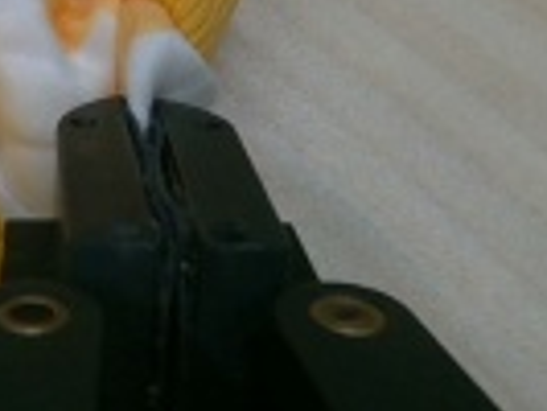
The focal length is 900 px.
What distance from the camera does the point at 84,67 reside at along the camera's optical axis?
0.290ft

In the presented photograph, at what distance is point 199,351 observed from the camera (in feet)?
0.250

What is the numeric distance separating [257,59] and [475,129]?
1.26 inches

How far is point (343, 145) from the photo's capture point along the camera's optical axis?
0.131m

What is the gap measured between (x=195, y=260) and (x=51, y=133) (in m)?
0.024

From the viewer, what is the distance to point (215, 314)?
2.96 inches

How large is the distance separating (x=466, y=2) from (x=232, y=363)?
8.2 centimetres

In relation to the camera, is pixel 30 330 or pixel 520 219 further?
pixel 520 219

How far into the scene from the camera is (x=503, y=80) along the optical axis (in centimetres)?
13.8

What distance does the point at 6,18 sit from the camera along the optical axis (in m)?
0.087

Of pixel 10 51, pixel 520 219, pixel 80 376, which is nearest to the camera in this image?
pixel 80 376

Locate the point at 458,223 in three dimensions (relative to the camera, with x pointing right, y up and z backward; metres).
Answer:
(0.024, -0.002, -0.133)

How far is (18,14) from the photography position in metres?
0.087

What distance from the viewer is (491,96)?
13.7cm

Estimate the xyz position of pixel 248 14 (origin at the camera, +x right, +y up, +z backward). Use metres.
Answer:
(-0.004, 0.028, -0.132)

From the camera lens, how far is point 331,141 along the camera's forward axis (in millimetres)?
131

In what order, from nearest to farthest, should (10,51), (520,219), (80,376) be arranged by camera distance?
(80,376)
(10,51)
(520,219)

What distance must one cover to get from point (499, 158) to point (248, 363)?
70 millimetres

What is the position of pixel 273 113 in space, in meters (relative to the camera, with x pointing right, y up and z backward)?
(0.000, 0.013, -0.130)

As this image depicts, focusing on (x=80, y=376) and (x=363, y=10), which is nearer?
(x=80, y=376)

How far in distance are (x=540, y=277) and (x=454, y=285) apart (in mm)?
12

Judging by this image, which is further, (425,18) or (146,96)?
(425,18)

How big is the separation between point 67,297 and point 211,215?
15mm
